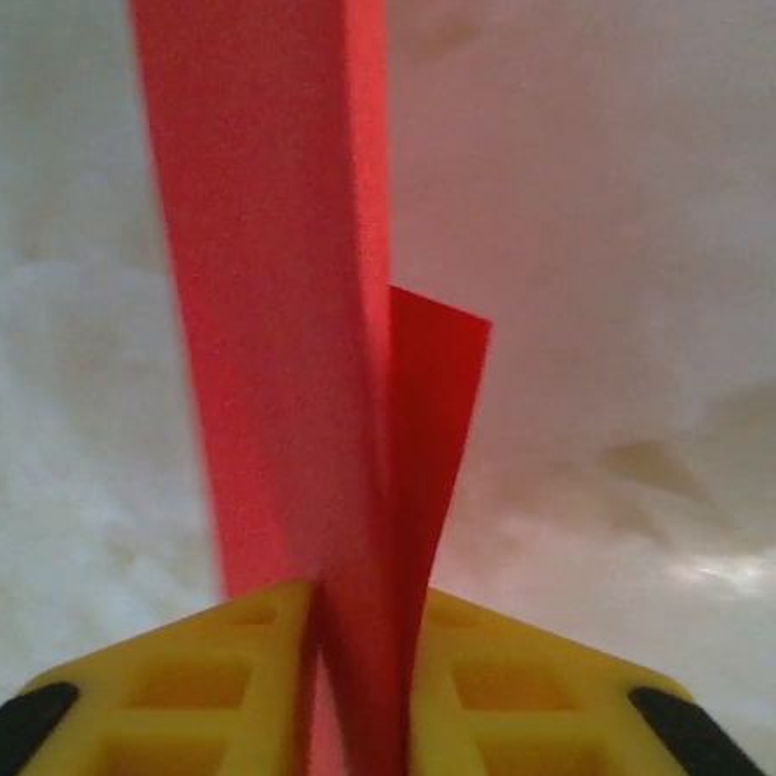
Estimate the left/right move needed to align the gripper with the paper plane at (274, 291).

left: 14 mm

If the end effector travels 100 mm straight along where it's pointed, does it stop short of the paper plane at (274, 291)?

no

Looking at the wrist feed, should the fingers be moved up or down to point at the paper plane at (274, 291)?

up

